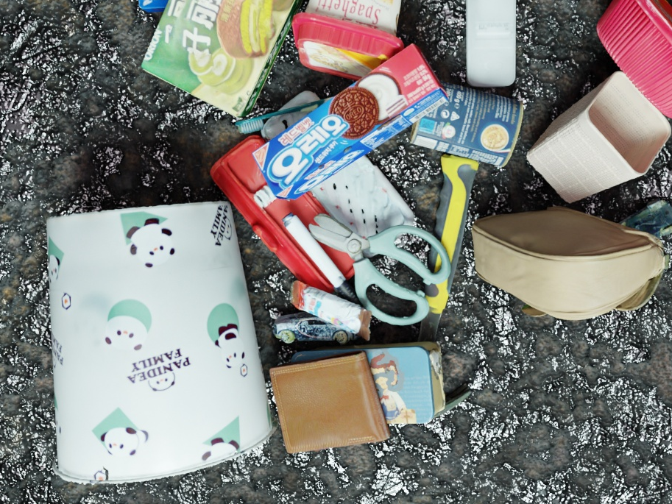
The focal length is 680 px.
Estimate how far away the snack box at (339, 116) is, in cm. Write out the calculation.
Edge pixels: (255, 198), (438, 79)
True span ~ 22.8 cm
Span in the image = sqrt((438 - 255)**2 + (198 - 79)**2) = 218 px
Distance = focal length * true span / span in the image = 680 * 22.8 / 218 = 71.1 cm
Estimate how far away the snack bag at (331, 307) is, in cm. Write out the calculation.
Edge pixels: (291, 290), (369, 325)
True span ~ 9.6 cm
Span in the image = sqrt((369 - 291)**2 + (325 - 290)**2) = 85 px
Distance = focal length * true span / span in the image = 680 * 9.6 / 85 = 76.8 cm
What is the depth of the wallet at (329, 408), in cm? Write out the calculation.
Edge pixels: (277, 413), (377, 394)
True span ~ 11.3 cm
Span in the image = sqrt((377 - 277)**2 + (413 - 394)**2) = 102 px
Distance = focal length * true span / span in the image = 680 * 11.3 / 102 = 75.3 cm
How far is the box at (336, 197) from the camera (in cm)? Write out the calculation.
Edge pixels: (219, 159), (346, 292)
True span ~ 21.4 cm
Span in the image = sqrt((346 - 219)**2 + (292 - 159)**2) = 184 px
Distance = focal length * true span / span in the image = 680 * 21.4 / 184 = 79.1 cm
